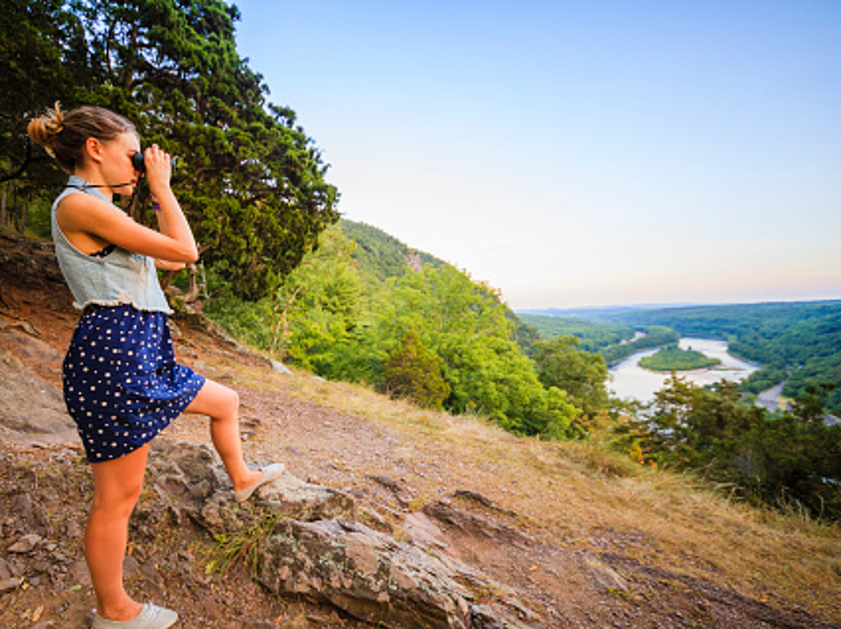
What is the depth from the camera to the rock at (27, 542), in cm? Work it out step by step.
Edges: (12, 553), (38, 534)
Actual size across the line of sight ≈ 15.9 cm
Size in the image = √((38 - 12)² + (553 - 534)²) = 32 px
Focal length ≈ 370 px
Distance = focal length · actual size / size in the image = 370 · 15.9 / 32 = 183.8 cm
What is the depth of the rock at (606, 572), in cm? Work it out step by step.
Edges: (581, 557), (627, 589)
Actual size across the line of sight ≈ 47.3 cm
Size in the image = √((627 - 581)² + (589 - 557)²) = 56 px
Distance = focal length · actual size / size in the image = 370 · 47.3 / 56 = 312.5 cm
